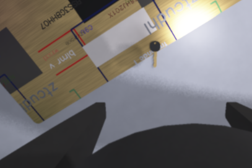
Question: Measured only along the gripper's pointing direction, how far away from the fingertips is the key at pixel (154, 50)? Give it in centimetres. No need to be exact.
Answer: 19 cm from the fingertips.

